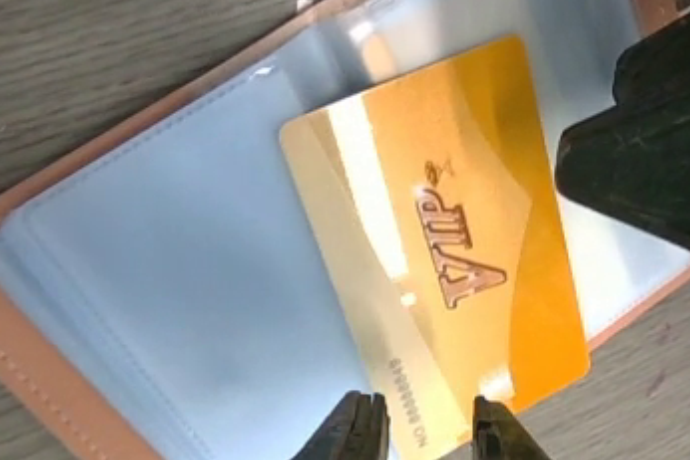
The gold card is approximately 5.2 cm in width.
